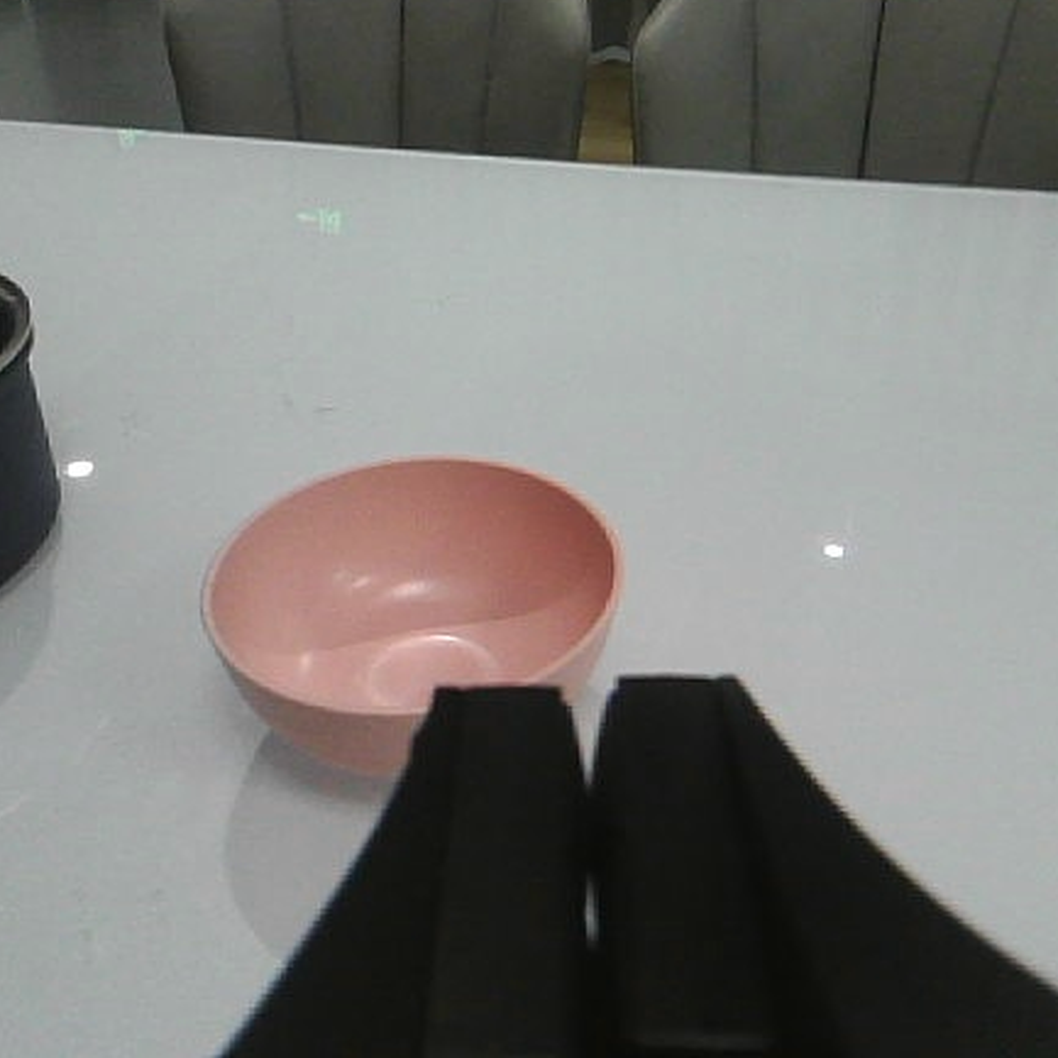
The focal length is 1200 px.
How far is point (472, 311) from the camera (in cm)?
68.8
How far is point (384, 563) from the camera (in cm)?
44.2
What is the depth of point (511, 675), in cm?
41.2
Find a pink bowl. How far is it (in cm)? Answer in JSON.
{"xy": [389, 582], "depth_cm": 44.2}
